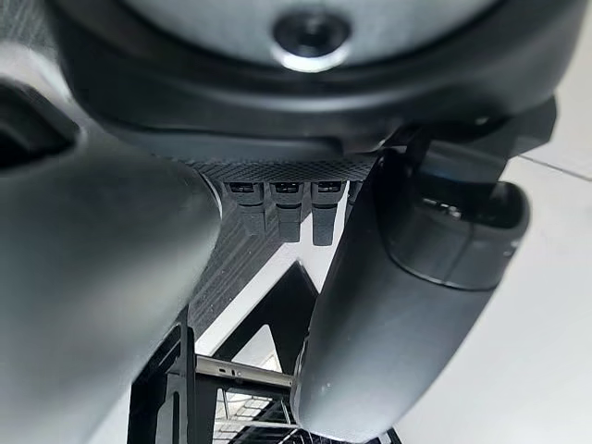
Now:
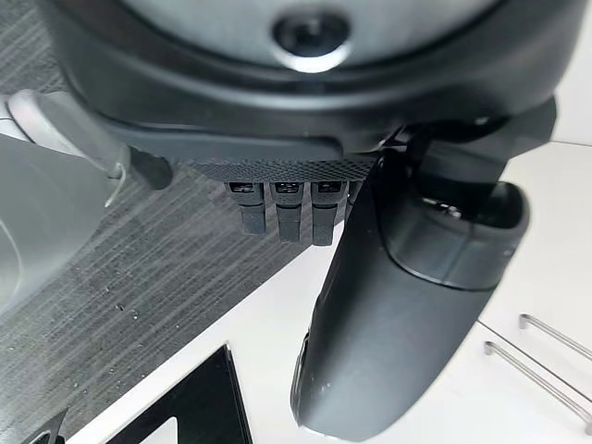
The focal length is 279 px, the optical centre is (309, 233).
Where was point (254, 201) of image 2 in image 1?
on the gripper
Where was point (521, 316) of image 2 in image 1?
out of view
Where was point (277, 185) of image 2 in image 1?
on the gripper
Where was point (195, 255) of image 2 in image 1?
hidden
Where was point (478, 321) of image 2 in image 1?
[575, 191]
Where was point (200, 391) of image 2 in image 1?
[283, 300]
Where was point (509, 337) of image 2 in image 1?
out of view
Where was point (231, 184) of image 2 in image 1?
on the gripper
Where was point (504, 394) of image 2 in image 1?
out of view
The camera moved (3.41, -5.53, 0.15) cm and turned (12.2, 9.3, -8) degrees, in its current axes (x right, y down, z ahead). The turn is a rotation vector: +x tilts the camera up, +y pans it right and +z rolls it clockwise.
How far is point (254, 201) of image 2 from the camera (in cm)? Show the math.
Match in image 1: it moves with the camera, so can't triangulate
Depth by eye ≈ 14.0 cm
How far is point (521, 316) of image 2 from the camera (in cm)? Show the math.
Match in image 1: out of view, so can't triangulate
Depth by eye ≈ 37.0 cm
